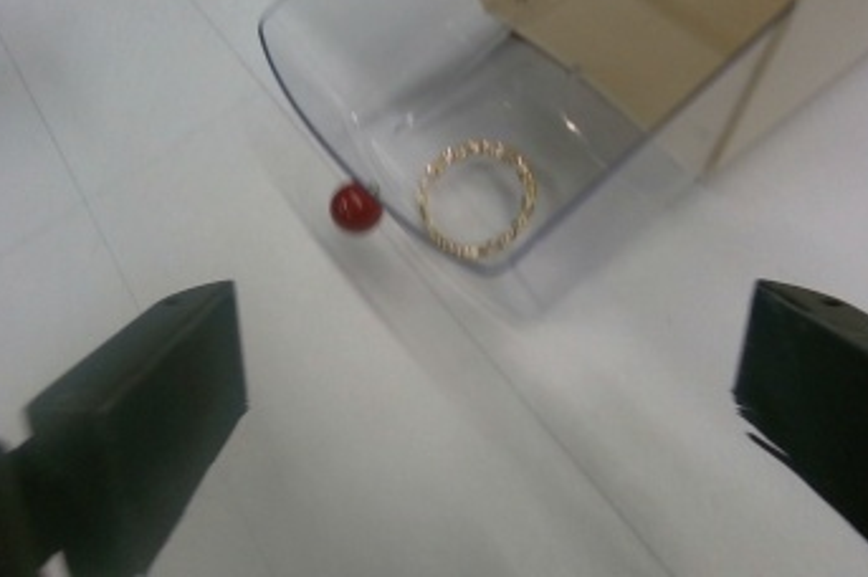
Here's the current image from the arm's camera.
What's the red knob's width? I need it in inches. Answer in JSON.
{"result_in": 0.6}
